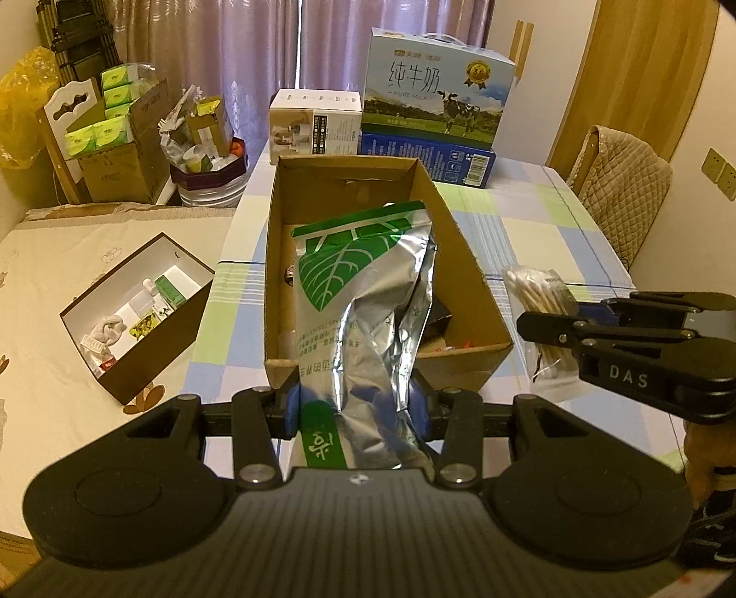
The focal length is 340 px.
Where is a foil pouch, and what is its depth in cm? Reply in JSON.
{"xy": [364, 267], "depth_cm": 14.7}
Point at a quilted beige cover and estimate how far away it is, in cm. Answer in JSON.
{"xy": [624, 190], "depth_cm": 80.3}
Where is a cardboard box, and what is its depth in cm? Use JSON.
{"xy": [307, 121], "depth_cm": 60.6}
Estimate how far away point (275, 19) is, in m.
1.16
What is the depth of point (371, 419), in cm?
11.7
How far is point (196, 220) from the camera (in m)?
0.96
